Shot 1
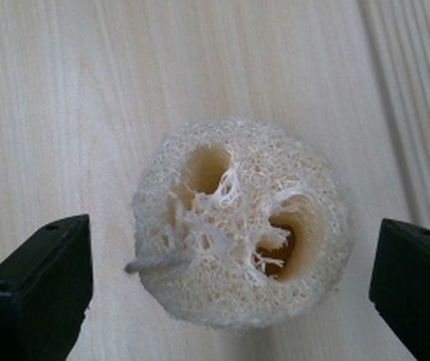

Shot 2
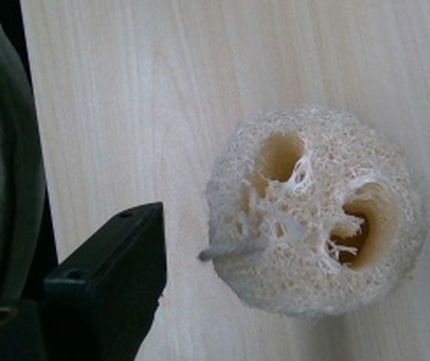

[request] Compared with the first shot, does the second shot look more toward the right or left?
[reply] Left
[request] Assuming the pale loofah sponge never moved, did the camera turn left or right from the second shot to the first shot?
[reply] Right
